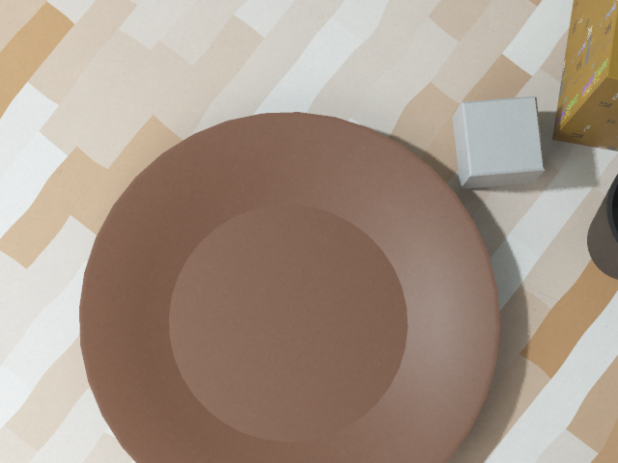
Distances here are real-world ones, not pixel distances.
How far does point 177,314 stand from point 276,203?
0.295 ft

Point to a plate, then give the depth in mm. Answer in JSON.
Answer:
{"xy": [289, 301], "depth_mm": 1346}

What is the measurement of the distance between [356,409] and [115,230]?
17.8 centimetres

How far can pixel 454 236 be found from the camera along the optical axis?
52.88 inches

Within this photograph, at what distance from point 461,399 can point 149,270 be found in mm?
199

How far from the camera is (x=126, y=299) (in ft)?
4.36

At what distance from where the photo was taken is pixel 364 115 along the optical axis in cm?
137.1

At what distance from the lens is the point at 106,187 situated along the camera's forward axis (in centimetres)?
135.3

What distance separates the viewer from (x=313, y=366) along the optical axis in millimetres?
1341

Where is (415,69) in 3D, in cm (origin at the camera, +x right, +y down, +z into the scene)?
(6.5, -9.9, 137.8)

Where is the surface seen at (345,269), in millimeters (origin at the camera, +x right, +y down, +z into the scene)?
(22, 23, 1351)

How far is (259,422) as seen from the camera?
133.3 cm

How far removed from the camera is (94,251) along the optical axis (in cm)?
132.2

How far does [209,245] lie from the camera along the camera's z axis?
134.8cm

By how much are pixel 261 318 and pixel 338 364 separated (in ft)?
0.17
